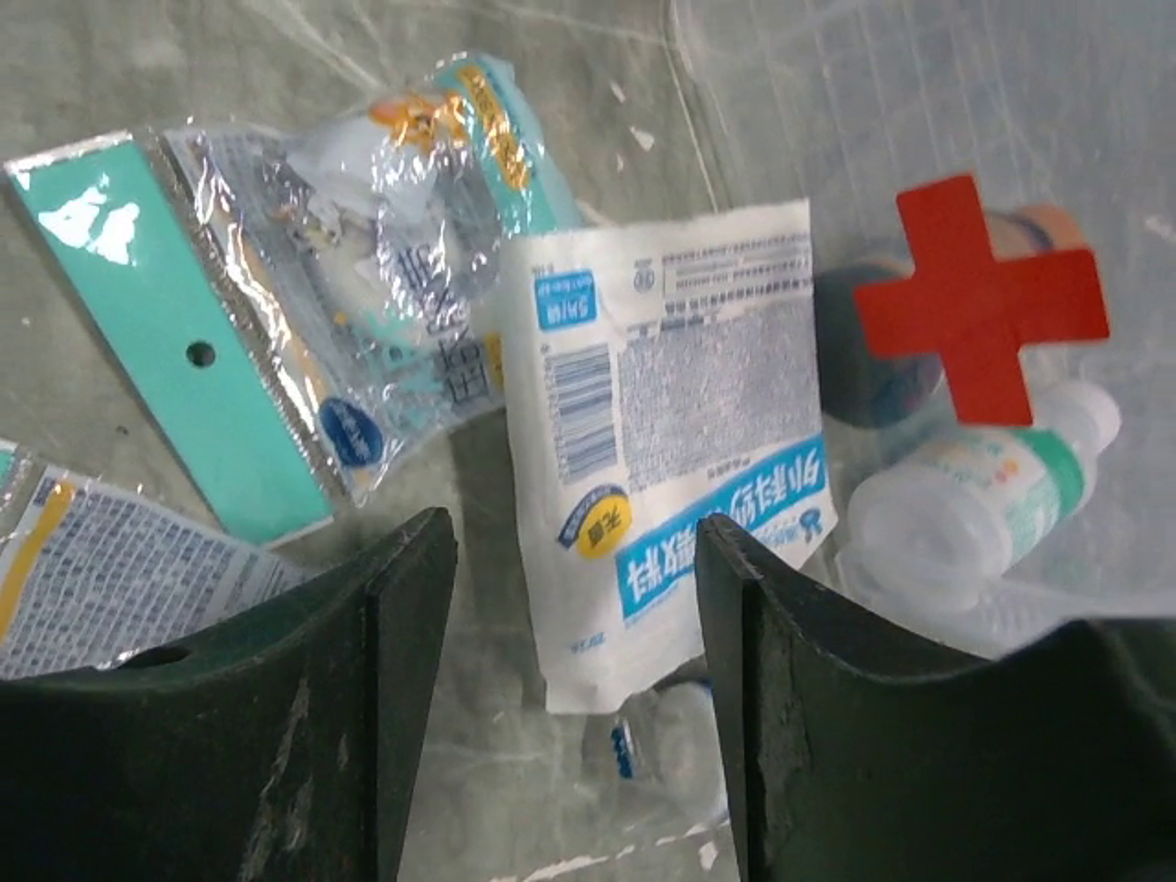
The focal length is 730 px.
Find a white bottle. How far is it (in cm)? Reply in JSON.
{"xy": [941, 522], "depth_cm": 20.4}
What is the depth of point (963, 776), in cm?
4.6
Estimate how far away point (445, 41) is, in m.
0.158
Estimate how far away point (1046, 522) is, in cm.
21.0
